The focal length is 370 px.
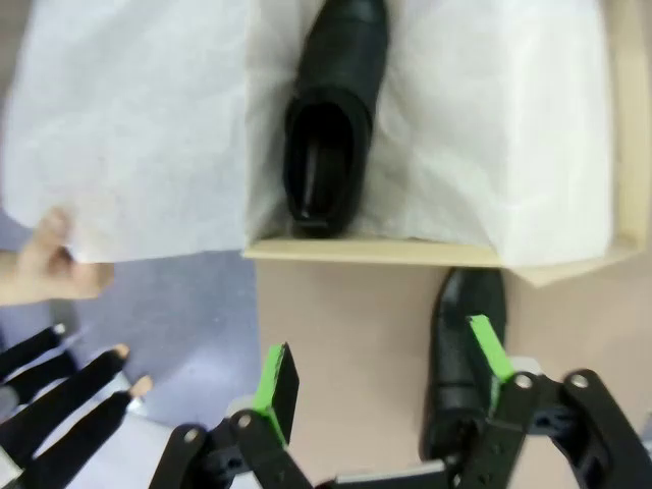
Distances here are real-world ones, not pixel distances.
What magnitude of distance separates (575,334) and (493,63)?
0.324 meters

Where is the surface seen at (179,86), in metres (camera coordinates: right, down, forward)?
(-0.129, -0.148, 0.267)

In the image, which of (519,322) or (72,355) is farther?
(72,355)

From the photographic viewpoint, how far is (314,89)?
0.266 metres

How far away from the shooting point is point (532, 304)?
376mm

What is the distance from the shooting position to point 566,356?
1.252 feet

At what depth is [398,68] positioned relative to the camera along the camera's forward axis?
31.1cm

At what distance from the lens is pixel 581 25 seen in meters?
0.248

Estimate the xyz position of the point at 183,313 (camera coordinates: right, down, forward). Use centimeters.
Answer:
(-66.0, 22.3, 152.4)

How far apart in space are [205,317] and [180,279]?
0.193 m

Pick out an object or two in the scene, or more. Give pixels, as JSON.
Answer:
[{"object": "boxed shoe", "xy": [331, 113]}, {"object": "table shoe", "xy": [464, 357]}]

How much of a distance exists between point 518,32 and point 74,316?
2.200 metres

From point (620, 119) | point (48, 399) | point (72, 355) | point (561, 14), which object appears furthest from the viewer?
point (72, 355)

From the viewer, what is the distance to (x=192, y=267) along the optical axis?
4.780ft

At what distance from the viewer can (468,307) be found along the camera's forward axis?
1.152 feet

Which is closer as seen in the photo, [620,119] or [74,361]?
[620,119]

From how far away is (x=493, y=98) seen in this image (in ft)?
0.776

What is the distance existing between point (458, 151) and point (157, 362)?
1.771 metres
